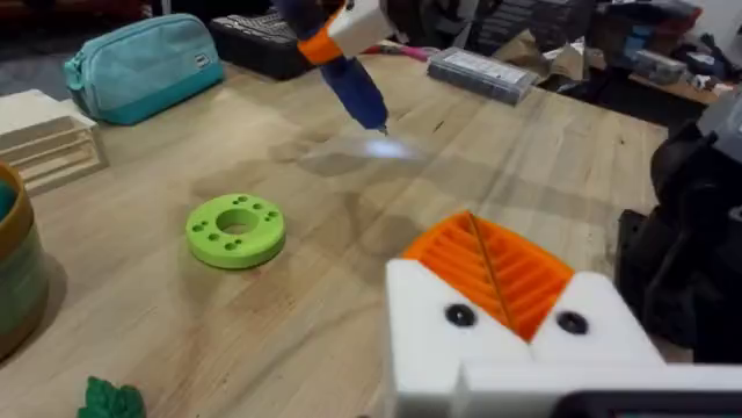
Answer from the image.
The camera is 282mm above the table.
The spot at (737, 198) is 131mm above the table.
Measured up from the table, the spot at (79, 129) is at 45mm.
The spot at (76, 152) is 19mm above the table.
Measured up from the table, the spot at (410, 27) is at 188mm.
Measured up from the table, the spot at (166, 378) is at 0mm.
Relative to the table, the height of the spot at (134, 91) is 37mm.
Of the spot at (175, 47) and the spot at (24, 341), the spot at (175, 47) is higher.
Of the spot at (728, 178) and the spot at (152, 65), the spot at (728, 178) is higher.
